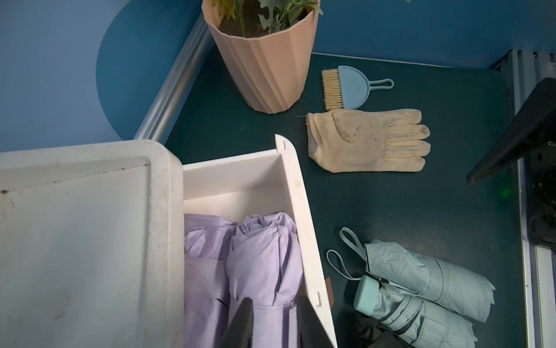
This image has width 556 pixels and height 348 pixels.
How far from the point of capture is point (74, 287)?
14.6 centimetres

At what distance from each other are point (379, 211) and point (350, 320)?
0.605 ft

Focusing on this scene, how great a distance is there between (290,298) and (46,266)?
19.3 centimetres

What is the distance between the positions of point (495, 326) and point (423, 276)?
0.499ft

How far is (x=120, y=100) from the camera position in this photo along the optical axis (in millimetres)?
352

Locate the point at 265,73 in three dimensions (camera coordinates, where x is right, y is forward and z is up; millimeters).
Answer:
(-16, 344, 190)

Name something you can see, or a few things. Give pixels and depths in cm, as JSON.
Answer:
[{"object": "lilac umbrella", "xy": [264, 256], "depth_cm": 15.4}, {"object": "drawer", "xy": [296, 193], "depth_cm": 16.8}]

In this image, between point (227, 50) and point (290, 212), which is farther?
point (227, 50)

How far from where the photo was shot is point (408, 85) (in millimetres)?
452

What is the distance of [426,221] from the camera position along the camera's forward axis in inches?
14.07

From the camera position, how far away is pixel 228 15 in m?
0.339

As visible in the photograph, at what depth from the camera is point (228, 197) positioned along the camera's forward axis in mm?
226

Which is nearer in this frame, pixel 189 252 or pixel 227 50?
pixel 189 252

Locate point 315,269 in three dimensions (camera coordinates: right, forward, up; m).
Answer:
(0.031, 0.149, -0.057)

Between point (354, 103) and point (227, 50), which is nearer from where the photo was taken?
point (227, 50)

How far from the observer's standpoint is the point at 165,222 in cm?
14.7

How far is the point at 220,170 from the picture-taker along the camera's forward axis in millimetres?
192

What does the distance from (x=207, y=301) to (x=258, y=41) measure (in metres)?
0.318
